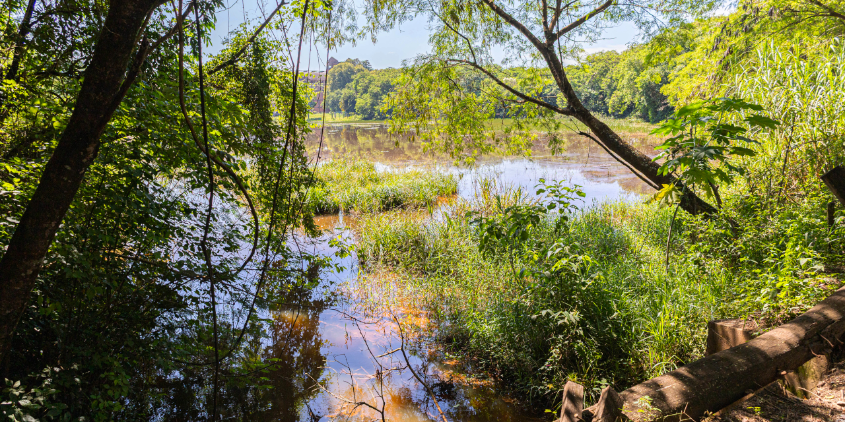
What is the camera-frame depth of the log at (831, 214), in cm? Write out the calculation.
Edge pixels: (831, 201), (830, 227)
True span parallel to the image plane: about 22.1 cm
Span in pixels = sqrt((831 - 830)^2 + (227 - 201)^2) = 26 px
Focal length: about 370 px
Distance from the camera = focal length * true span / span in pixels = 370 * 22.1 / 26 = 314.5 cm
